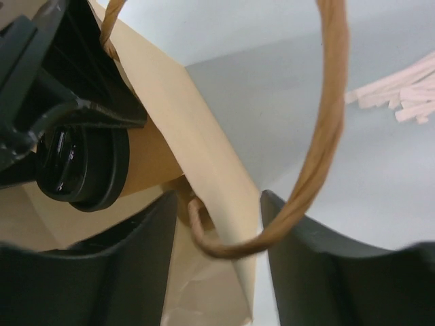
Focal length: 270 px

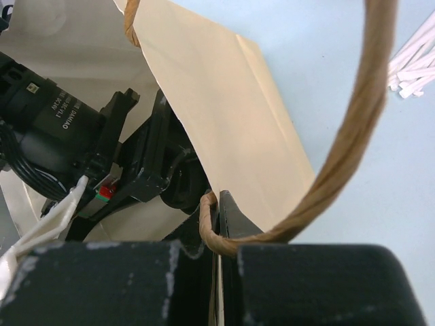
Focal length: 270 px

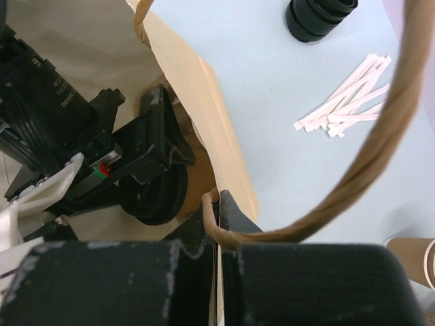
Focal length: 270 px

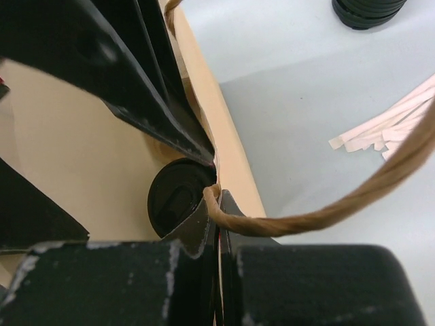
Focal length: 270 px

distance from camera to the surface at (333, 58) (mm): 369
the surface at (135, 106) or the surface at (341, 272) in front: surface at (341, 272)
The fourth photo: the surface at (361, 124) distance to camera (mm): 347
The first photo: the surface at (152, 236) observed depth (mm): 98
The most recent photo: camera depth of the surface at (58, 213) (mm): 147
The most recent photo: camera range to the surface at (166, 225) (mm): 245
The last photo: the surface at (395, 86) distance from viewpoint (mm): 352
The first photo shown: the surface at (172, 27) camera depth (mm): 370
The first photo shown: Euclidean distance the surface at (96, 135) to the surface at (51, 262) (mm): 119
